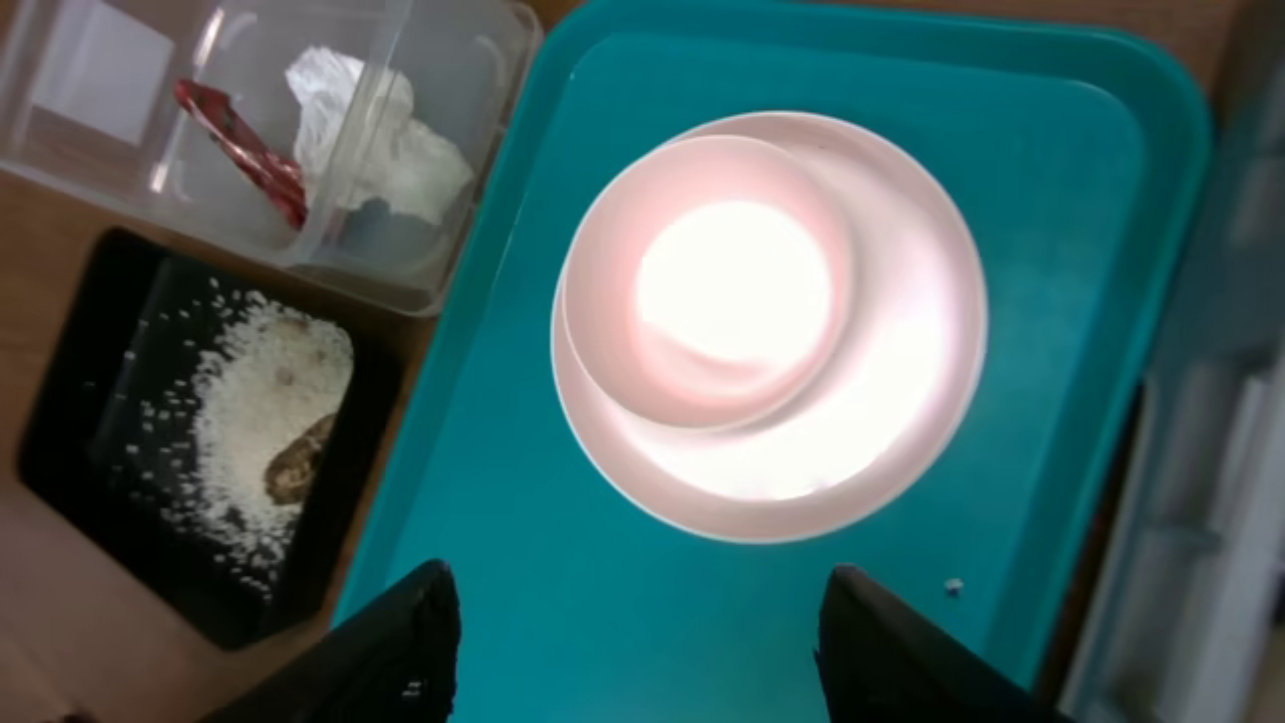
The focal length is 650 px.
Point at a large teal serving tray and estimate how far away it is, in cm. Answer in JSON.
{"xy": [639, 623], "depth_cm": 29.9}
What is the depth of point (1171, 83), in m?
0.24
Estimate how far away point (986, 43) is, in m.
0.27
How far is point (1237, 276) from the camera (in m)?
0.18
